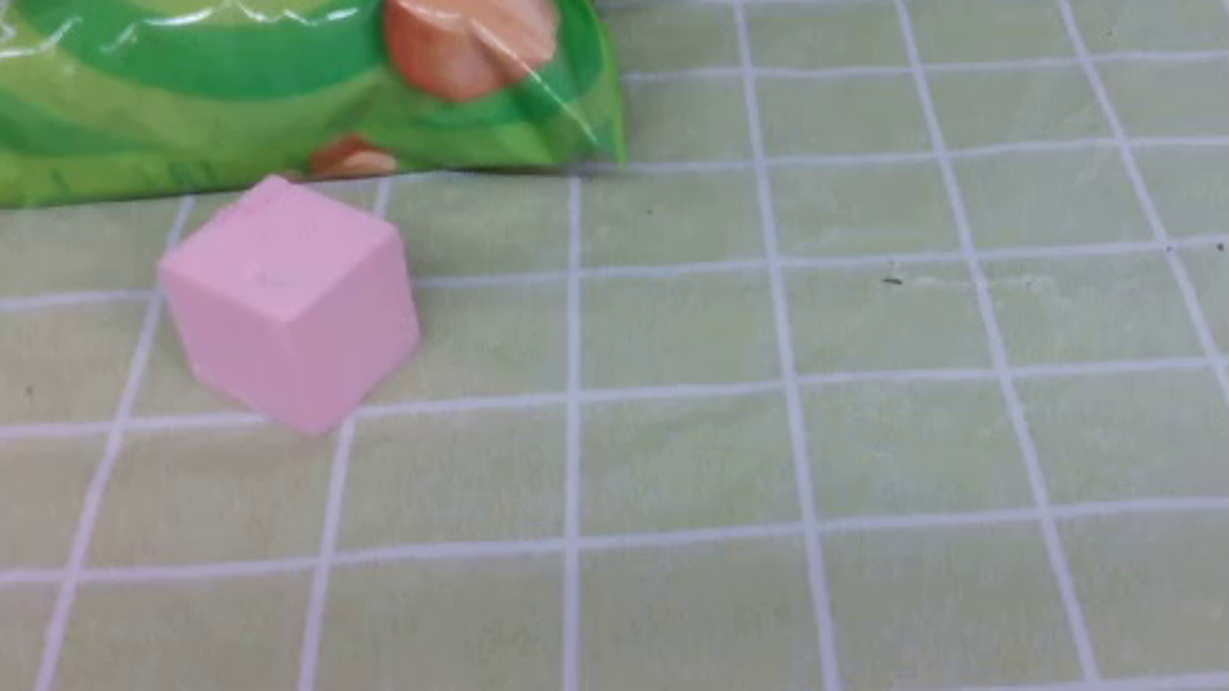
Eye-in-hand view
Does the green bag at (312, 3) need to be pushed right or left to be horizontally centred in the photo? right
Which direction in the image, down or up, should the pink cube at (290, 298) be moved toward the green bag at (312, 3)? up
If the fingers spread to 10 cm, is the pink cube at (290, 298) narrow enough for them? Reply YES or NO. YES
